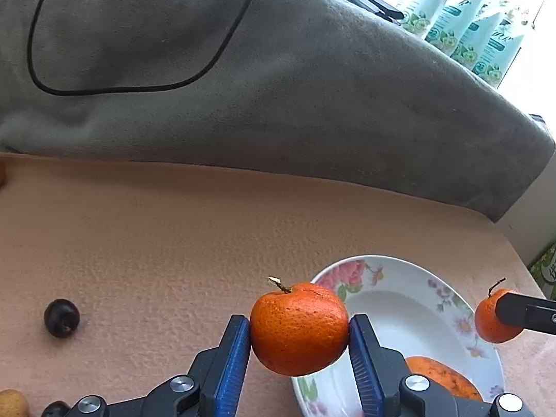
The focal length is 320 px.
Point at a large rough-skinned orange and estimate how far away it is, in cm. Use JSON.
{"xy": [298, 328], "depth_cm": 10.9}
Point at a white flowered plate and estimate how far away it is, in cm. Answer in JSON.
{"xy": [416, 314], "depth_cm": 24.4}
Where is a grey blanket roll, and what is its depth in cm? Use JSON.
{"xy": [318, 87], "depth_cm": 23.8}
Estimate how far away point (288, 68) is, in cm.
22.1
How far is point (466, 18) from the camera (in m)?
0.37
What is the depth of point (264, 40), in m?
0.21
